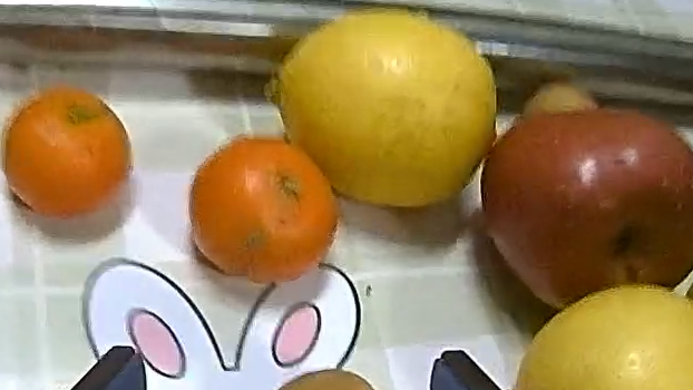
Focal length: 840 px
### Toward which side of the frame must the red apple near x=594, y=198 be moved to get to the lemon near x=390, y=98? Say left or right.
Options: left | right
left

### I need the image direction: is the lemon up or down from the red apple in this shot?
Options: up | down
up

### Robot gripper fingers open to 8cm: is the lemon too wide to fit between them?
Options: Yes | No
No

